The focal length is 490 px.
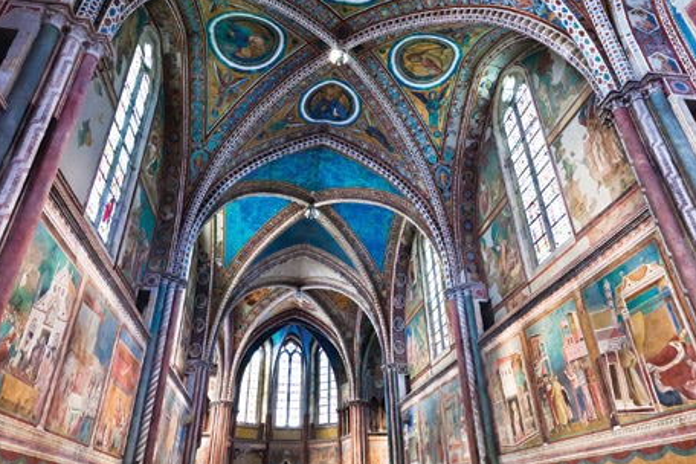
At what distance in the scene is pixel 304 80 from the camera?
14213 mm

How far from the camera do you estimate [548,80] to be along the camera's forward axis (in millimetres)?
11723

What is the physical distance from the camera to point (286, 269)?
24754 mm

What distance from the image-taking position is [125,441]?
36.5ft

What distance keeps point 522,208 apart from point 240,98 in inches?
328

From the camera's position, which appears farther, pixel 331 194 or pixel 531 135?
pixel 331 194

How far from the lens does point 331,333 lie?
3081 cm

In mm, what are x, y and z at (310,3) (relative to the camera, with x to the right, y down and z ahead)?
(-943, -5778, 12293)

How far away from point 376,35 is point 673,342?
953 centimetres

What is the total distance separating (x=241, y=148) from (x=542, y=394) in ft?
34.4

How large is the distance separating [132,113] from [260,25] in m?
4.31

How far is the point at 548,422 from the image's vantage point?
1051 cm

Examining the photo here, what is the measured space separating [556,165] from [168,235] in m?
9.85

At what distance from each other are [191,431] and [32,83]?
1542 centimetres

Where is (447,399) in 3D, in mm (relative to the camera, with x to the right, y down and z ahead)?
(3203, 5330, 15889)

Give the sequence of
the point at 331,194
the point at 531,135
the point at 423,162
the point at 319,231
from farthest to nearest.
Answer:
the point at 319,231, the point at 331,194, the point at 423,162, the point at 531,135

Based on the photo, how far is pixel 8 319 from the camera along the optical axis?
20.7ft

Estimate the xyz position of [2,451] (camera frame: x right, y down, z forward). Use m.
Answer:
(-4.32, 2.73, 6.28)

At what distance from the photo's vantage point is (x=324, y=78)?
14.5 m

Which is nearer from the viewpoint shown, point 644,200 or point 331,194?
point 644,200

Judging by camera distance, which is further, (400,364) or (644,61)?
(400,364)

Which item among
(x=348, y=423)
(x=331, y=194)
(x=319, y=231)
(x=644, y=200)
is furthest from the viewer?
(x=348, y=423)

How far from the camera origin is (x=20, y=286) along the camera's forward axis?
6.45 metres
